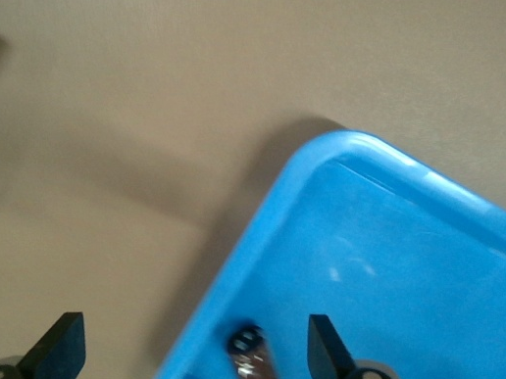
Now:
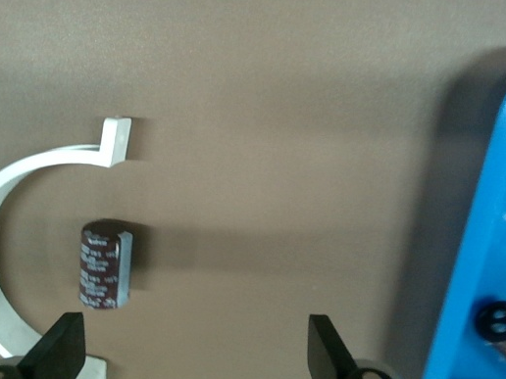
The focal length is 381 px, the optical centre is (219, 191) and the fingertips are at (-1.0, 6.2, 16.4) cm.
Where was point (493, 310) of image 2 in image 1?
[245, 330]
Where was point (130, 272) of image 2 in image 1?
out of view
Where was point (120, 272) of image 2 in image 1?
out of view
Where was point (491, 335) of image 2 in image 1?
[231, 348]
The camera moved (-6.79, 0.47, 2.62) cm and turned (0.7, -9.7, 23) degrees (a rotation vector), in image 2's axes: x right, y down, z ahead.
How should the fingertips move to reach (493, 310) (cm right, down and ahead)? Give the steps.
In image 1: (245, 330)
Lens distortion: small
Corrected for the turn = (245, 330) rotated by (-0.7, 9.7, -23) degrees = (366, 305)
Disparity in x = 366 - 493 = -127 px
Pixels from centre = 366 - 219 = 147 px
Depth = (focal length * move right - pixels from centre * move ahead) / disparity = (381 * (-6.79) - 147 * 2.62) / (-127) = (-2586.99 - 385.14) / (-127) = -2972.13 / (-127) = 23.4 cm
Right of the camera ≈ 17.0 cm
Down from the camera ≈ 7.5 cm
Offset = (right, down, depth) - fingertips = (17.0, 7.5, 23.4) - (-1.0, 6.2, 16.4) = (18.0, 1.3, 7.0) cm
Would closing now pinch that exact spot? no
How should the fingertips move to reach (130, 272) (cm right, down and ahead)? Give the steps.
In image 1: out of view, so can't triangulate
Depth ≈ 24.5 cm
Right of the camera = (x - centre x) * depth / focal length = (130 - 219) * 24.5 / 381 = -5.7 cm
Down from the camera = (y - centre y) * depth / focal length = (272 - 191) * 24.5 / 381 = 5.2 cm
Offset = (right, down, depth) - fingertips = (-5.7, 5.2, 24.5) - (-1.0, 6.2, 16.4) = (-4.7, -1.0, 8.1) cm
Would closing now pinch that exact spot? no
